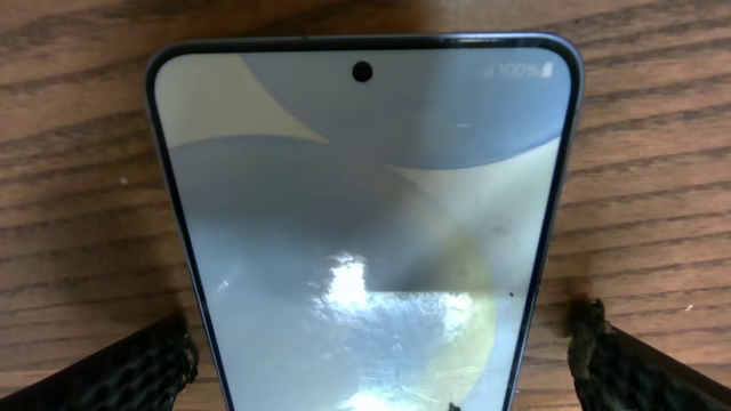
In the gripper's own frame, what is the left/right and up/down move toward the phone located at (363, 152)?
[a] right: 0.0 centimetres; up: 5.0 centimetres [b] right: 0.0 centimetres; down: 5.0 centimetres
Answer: a
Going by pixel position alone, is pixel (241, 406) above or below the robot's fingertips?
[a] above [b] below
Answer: b
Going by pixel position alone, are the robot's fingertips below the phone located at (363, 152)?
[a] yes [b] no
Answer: a
